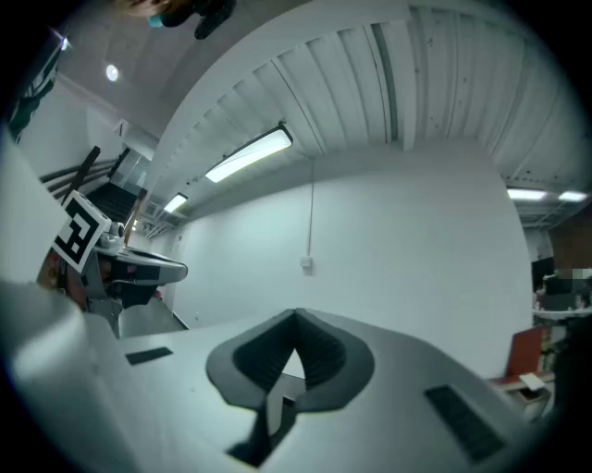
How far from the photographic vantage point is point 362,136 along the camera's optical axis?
3.924 ft

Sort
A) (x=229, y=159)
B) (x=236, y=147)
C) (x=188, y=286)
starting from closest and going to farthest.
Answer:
(x=229, y=159) → (x=236, y=147) → (x=188, y=286)

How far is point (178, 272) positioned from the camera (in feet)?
0.513

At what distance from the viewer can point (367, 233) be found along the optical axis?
1.006 metres

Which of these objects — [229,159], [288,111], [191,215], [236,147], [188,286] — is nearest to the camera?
[288,111]

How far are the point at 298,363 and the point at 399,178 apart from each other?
1503mm

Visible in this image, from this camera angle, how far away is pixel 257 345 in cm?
6.7

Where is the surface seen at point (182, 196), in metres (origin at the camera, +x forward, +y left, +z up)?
(1.980, 2.019, 0.744)

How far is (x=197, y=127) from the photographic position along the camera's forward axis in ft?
3.728

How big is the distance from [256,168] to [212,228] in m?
1.296

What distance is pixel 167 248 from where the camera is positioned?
3432 mm

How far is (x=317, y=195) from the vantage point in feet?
4.426

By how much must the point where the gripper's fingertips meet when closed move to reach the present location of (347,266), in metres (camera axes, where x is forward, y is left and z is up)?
(0.898, -0.383, -0.159)

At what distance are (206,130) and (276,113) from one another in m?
0.855

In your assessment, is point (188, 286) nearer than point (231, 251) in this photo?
No

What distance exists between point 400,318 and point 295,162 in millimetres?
1919

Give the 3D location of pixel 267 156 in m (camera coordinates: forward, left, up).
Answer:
(1.599, 0.379, 1.045)

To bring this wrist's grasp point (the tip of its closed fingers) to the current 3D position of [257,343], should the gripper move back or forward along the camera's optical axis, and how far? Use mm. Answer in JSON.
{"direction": "back", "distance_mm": 39}

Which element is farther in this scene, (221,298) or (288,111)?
(221,298)

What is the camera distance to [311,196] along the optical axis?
1.386 metres

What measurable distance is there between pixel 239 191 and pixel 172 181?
4.932 ft

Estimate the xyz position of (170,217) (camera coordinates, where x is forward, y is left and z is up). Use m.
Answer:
(3.331, 3.851, 0.638)

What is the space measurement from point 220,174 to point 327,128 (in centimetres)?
130.1

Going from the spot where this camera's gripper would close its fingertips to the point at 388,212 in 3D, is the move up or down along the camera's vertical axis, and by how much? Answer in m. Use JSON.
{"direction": "up", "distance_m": 0.254}

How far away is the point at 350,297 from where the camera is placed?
92.1 cm

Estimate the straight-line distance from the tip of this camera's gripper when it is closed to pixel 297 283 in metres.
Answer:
1.099

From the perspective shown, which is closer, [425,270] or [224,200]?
[425,270]
